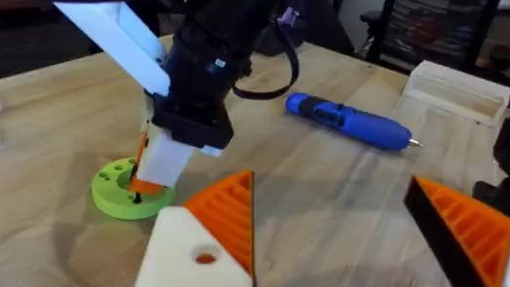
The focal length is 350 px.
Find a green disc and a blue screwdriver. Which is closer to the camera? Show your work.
Green disc: at (112, 197), depth ≈ 35.8 cm
Blue screwdriver: at (363, 125), depth ≈ 54.9 cm
Compare the depths: 35.8 < 54.9
Closer to the camera: green disc
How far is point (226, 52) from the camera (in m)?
0.248
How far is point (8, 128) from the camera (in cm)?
46.6
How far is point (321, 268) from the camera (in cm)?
35.2
